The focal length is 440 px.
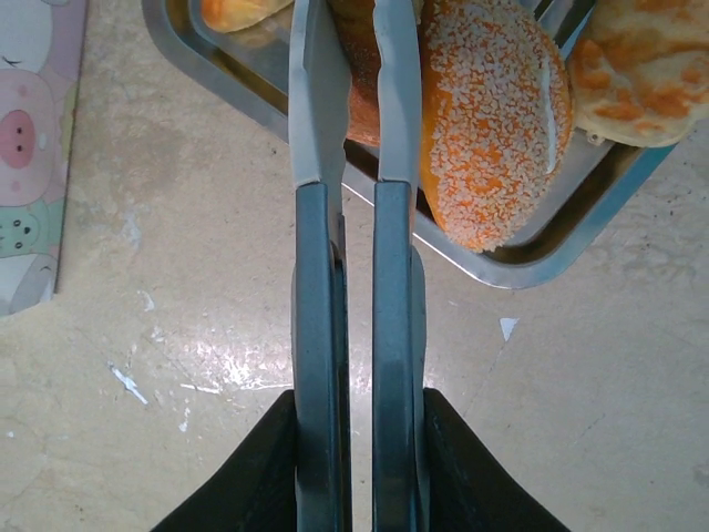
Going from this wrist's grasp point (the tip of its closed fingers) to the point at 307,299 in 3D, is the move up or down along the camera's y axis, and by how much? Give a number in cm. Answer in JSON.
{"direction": "up", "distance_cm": 2.6}

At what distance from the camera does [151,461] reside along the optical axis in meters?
0.297

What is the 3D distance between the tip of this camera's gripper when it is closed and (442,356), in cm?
16.2

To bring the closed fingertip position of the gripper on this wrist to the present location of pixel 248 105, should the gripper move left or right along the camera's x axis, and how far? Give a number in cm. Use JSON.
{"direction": "left", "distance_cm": 5.7}

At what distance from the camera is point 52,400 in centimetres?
29.8

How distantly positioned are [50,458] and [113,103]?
0.835ft

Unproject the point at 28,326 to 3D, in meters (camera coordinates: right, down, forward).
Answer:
(-0.218, 0.042, 0.287)

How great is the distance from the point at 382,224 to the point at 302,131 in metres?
0.026

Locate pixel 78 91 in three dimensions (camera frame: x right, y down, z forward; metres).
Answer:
(-0.158, -0.098, 0.245)

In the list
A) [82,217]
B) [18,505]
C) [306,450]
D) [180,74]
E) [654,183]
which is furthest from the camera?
[18,505]

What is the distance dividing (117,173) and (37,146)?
0.040 m

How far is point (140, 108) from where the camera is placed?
242 millimetres

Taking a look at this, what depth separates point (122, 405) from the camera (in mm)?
290

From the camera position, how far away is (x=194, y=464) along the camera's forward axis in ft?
0.959

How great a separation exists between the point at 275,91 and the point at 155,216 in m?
0.103

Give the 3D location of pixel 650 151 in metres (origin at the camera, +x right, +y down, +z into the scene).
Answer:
(0.140, -0.053, 0.203)

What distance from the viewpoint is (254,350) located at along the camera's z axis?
0.872ft

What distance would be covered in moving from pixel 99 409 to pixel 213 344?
10.3cm

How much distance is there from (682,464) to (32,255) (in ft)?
1.278

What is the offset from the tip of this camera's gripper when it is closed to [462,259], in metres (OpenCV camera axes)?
(0.056, -0.035, 0.135)

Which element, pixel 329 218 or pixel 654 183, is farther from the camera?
pixel 654 183

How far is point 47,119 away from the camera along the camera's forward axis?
0.747 ft

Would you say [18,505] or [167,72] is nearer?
[167,72]

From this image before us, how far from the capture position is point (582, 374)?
0.238 m

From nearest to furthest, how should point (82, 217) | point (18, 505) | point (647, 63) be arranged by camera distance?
1. point (647, 63)
2. point (82, 217)
3. point (18, 505)

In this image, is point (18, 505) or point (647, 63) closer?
point (647, 63)

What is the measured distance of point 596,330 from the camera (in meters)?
0.232
